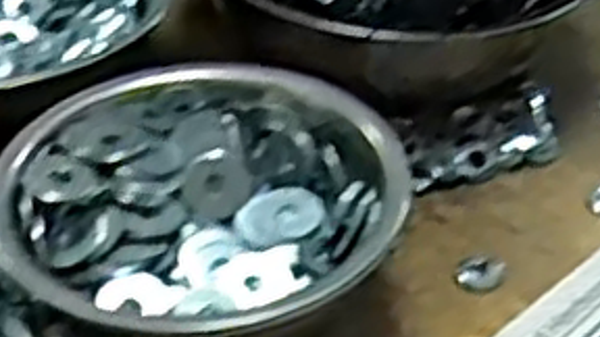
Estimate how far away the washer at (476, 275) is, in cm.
59.8
